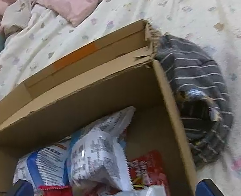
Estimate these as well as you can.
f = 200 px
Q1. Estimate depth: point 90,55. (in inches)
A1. 14.9 inches.

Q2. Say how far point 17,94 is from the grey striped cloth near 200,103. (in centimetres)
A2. 35.1 centimetres.

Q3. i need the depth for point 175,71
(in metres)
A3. 0.265 metres.

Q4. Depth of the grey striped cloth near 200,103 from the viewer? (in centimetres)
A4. 22.3 centimetres.

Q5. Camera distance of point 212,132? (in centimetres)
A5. 20.6 centimetres.

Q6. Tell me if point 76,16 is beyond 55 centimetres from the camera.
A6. Yes.

